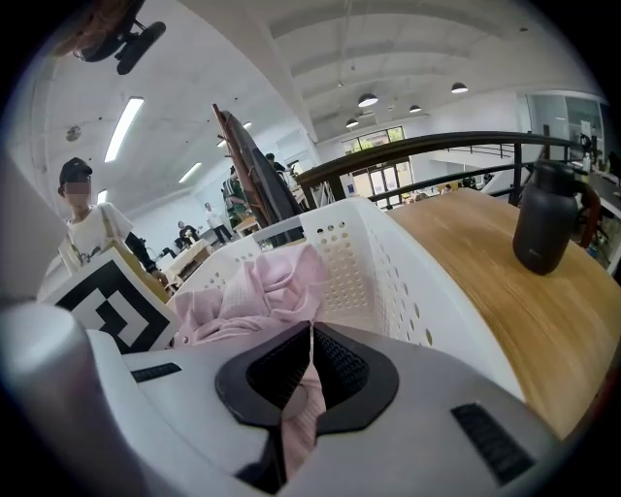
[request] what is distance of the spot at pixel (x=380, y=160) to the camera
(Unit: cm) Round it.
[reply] 59 centimetres
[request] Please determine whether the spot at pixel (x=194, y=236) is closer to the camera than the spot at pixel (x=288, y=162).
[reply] yes
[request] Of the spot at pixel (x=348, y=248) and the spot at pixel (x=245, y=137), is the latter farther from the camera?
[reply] yes
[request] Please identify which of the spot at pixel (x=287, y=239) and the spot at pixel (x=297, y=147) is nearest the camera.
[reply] the spot at pixel (x=287, y=239)
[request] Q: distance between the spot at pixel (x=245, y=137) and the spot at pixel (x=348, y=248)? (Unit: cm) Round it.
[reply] 110 centimetres
